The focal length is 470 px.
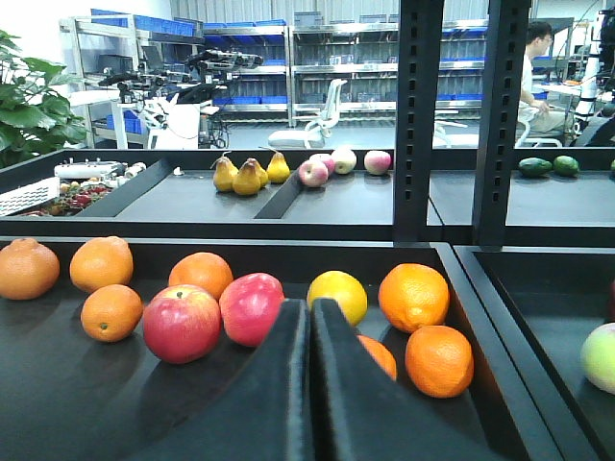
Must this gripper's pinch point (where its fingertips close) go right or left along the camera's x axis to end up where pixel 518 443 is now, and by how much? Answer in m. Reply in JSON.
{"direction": "right", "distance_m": 0.170}

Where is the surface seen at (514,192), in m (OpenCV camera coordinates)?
(0.532, -0.060, 1.255)

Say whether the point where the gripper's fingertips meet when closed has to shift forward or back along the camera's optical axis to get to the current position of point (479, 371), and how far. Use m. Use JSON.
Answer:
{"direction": "forward", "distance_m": 0.380}

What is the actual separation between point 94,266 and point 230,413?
72.8 cm

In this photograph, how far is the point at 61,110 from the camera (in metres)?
2.339

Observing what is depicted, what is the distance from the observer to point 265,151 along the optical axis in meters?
1.522

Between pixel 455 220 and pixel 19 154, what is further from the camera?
pixel 19 154

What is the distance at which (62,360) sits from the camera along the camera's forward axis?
603mm

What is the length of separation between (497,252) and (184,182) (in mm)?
970

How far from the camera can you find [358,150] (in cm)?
150.4

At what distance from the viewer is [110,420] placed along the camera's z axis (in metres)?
0.501

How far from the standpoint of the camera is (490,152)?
73.0 centimetres

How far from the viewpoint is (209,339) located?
22.80 inches

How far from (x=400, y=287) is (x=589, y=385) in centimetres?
23.3

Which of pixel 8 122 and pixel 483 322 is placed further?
pixel 8 122

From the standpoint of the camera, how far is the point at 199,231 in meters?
0.899

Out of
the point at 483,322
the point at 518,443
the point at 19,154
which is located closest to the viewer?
the point at 518,443

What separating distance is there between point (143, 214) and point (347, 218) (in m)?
0.492

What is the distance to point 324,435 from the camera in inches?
3.27

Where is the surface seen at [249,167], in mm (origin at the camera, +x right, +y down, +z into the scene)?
(-162, -128, 1272)

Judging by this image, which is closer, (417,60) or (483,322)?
(483,322)

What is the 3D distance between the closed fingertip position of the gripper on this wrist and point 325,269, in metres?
0.671

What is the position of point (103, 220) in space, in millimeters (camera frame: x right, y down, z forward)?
(-394, 9, 913)

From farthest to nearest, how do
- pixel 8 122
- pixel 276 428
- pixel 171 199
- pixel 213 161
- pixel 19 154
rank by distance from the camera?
1. pixel 19 154
2. pixel 8 122
3. pixel 213 161
4. pixel 171 199
5. pixel 276 428

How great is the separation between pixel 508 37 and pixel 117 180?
108.0cm

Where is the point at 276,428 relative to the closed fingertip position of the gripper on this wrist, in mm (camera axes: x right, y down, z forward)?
(-5, -1, -56)

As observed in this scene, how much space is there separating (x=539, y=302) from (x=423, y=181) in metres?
0.250
